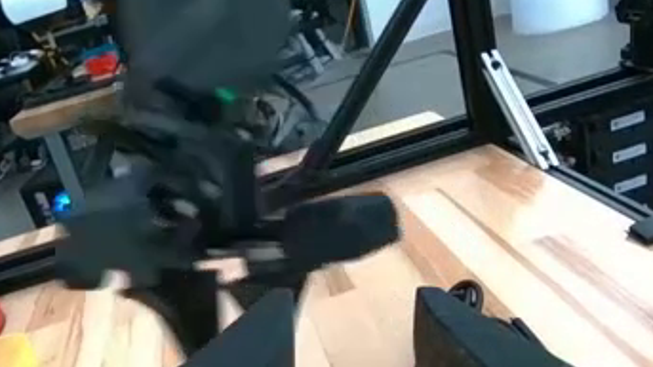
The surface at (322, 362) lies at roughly 44 centimeters from the camera.
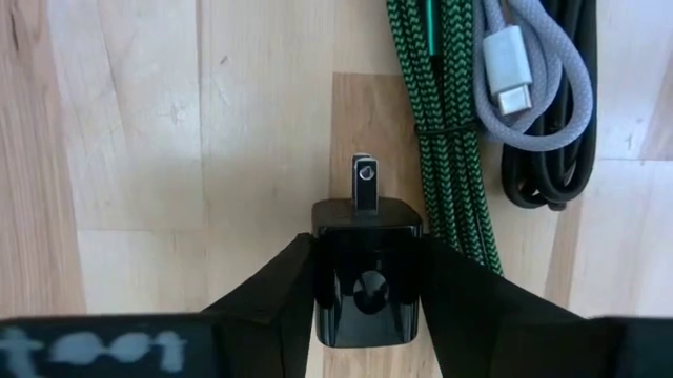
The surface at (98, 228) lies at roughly 12 centimeters from the camera.
